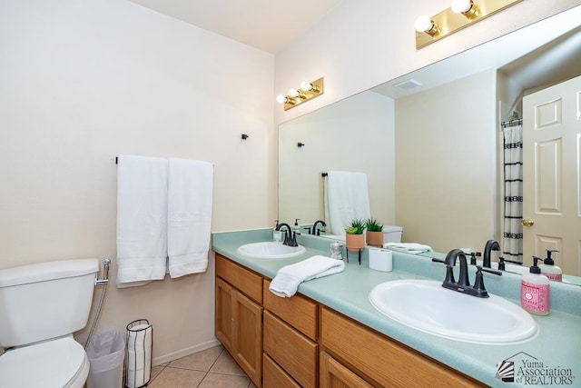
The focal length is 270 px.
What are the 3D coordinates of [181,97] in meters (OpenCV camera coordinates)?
(-0.79, -0.69, 1.96)

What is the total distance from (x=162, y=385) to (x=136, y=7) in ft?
7.95

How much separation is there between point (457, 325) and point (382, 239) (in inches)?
23.2

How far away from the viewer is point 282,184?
2.33 m

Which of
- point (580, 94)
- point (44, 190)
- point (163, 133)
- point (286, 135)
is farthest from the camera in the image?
point (286, 135)

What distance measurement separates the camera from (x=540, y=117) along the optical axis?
3.27 ft

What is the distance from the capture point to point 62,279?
1.42 metres

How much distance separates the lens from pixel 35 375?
3.49 ft

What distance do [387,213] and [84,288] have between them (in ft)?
5.64

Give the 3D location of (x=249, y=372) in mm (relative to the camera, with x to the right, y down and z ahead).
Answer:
(-237, 1020, 1556)

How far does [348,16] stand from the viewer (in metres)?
1.70

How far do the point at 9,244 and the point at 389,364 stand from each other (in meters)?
1.93

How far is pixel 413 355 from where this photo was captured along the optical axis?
0.75 meters

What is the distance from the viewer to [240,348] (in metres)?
1.69

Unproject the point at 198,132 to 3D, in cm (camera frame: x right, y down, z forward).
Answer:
(-69, -46, 202)

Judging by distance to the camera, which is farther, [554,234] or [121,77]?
[121,77]

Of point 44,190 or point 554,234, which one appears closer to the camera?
point 554,234

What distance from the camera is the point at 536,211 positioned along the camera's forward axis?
3.30 ft

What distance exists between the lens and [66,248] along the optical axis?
1590 mm

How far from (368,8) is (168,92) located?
4.58ft

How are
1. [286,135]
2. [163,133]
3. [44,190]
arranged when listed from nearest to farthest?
[44,190] → [163,133] → [286,135]

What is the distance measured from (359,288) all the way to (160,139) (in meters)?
1.60

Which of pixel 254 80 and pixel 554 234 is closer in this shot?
pixel 554 234
